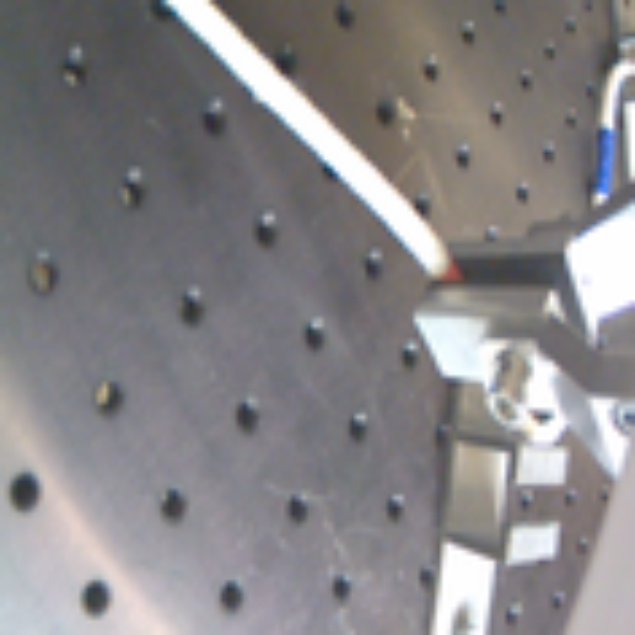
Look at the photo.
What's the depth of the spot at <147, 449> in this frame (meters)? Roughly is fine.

0.12 m

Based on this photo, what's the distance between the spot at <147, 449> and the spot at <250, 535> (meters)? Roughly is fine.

0.03 m

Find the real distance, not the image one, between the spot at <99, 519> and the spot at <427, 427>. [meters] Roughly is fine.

0.10 m

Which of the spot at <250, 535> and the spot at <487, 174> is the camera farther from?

The spot at <487, 174>

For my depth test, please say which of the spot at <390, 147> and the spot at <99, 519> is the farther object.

The spot at <390, 147>

